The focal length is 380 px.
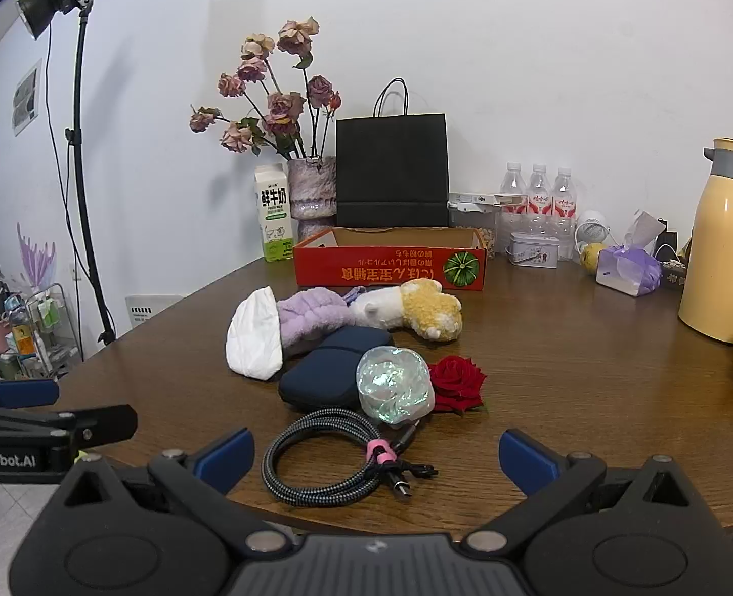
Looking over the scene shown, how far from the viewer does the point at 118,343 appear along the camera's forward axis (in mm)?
480

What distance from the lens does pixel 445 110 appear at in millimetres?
811

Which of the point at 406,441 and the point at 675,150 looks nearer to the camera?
the point at 406,441

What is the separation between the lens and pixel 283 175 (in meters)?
0.843

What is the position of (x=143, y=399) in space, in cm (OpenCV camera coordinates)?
(-23.7, 10.0, 33.8)

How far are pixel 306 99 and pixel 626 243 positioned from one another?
70.3 centimetres

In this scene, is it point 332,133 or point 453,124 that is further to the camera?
point 332,133

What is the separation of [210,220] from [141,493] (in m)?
1.141

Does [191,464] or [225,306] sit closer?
[191,464]

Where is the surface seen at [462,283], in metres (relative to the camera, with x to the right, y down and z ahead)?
(0.153, -0.026, 0.596)

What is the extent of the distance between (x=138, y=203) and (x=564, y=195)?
52.09 inches

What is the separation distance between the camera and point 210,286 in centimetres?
72.2

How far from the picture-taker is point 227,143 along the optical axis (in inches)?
28.88

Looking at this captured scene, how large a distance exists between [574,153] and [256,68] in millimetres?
727

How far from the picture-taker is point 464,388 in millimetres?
297

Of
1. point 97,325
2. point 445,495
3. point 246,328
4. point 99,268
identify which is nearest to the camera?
point 445,495

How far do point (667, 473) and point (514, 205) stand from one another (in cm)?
78.3

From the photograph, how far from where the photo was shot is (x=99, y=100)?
3.445 ft

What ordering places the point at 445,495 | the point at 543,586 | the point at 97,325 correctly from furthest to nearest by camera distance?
the point at 97,325
the point at 445,495
the point at 543,586

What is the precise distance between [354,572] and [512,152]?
36.14 inches

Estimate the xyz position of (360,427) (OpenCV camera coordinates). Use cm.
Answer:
(-0.5, 9.5, 26.7)

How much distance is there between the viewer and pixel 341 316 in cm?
40.9

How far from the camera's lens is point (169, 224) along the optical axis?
1.134 metres
